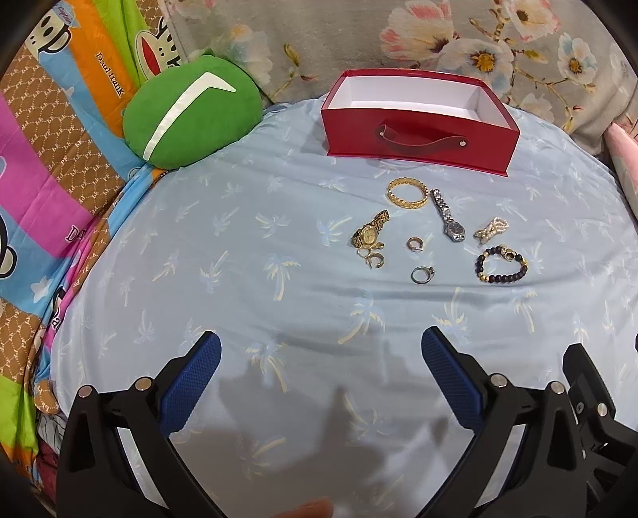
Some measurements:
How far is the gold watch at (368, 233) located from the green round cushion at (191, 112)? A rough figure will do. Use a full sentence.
The segment joining the gold watch at (368, 233) and the green round cushion at (191, 112) has a length of 49 centimeters.
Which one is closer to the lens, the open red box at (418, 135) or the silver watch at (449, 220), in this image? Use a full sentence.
In the comparison between the open red box at (418, 135) and the silver watch at (449, 220), the closer to the camera is the silver watch.
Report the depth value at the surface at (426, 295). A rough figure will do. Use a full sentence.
The surface at (426, 295) has a depth from the camera of 22 centimeters.
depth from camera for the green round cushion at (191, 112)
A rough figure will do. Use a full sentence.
The photo places the green round cushion at (191, 112) at a depth of 43 centimeters.
